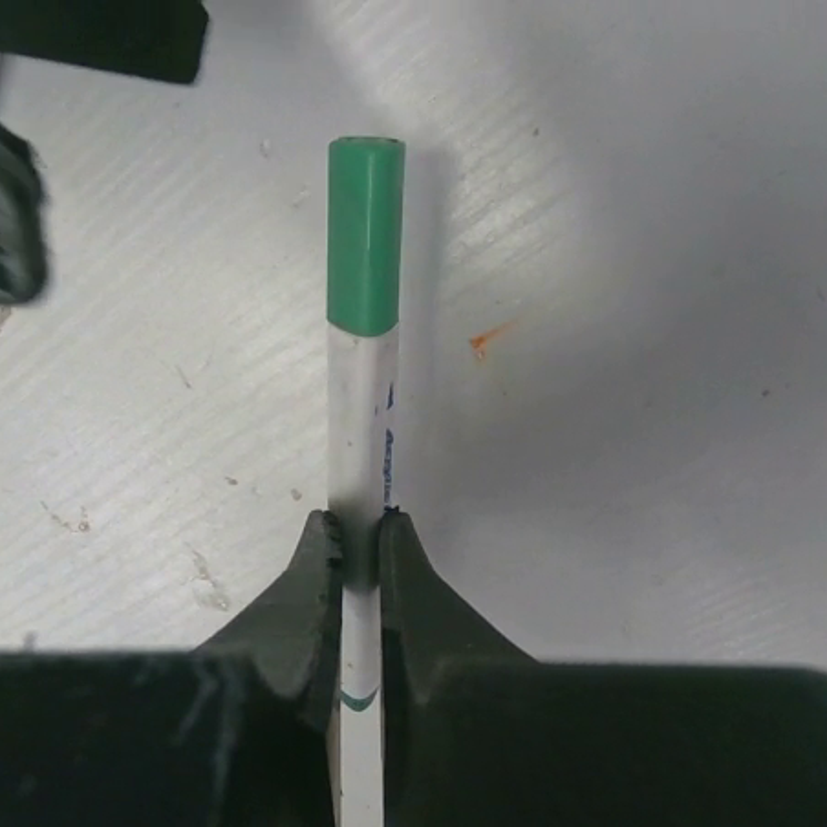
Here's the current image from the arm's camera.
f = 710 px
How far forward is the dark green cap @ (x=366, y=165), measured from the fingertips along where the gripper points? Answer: 2.1 cm
